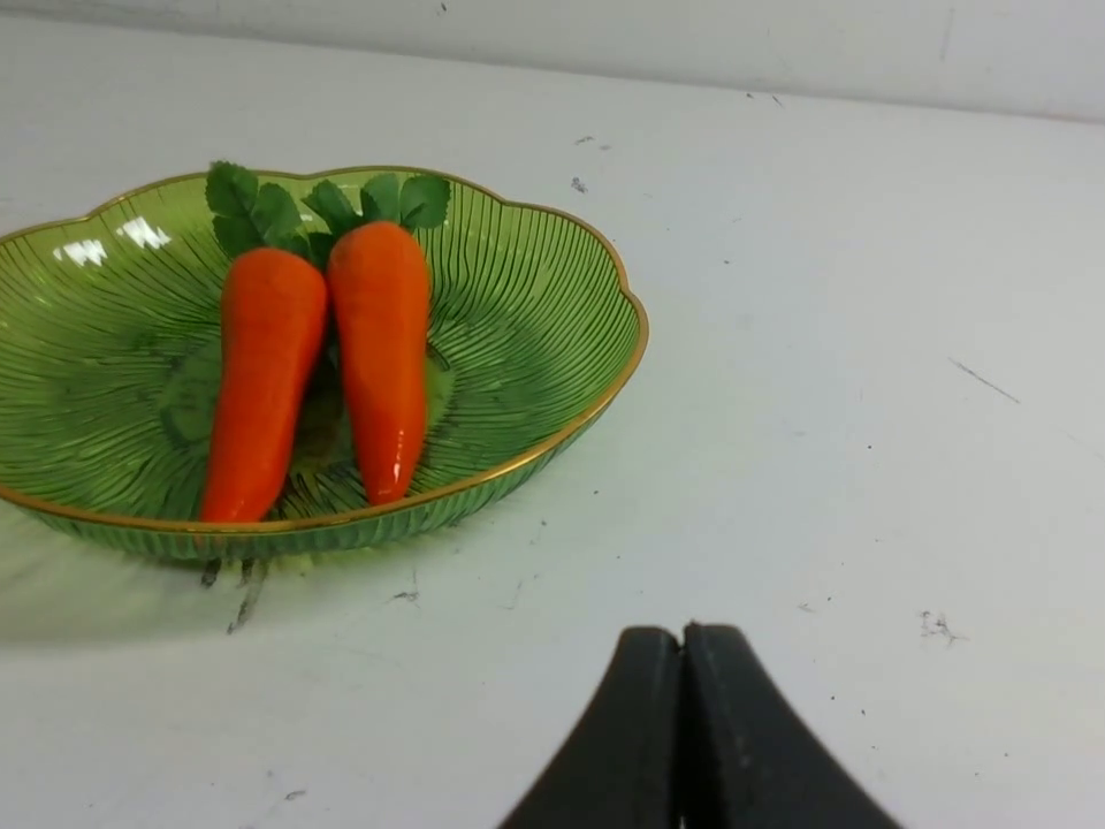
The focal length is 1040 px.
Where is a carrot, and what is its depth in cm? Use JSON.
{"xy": [376, 260], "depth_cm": 39.0}
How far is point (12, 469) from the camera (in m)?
0.336
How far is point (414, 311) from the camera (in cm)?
39.2
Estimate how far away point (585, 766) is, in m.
0.085
